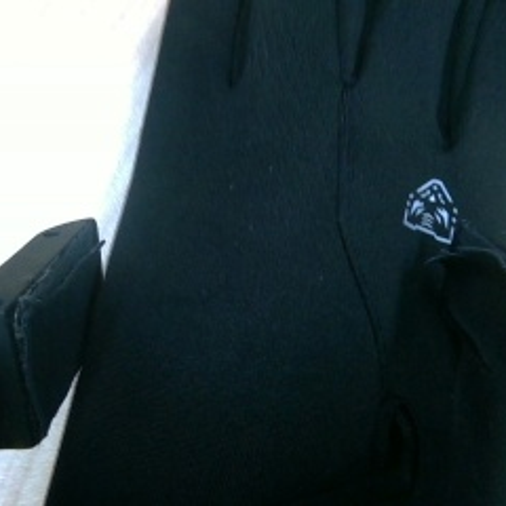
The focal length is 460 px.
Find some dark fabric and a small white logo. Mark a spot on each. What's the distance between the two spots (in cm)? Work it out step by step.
Dark fabric: pixel (285, 386), depth ≈ 9.9 cm
Small white logo: pixel (431, 211), depth ≈ 11.2 cm
Offset across the image ≈ 5.4 cm
Depth offset = 11.2 - 9.9 = 1.3 cm
Straight-line distance = √(offset across the image² + depth offset²) = √(5.4² + 1.3²) = 5.6 cm
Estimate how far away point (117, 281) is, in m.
0.10
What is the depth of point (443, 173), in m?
0.12
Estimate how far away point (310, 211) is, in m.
0.11
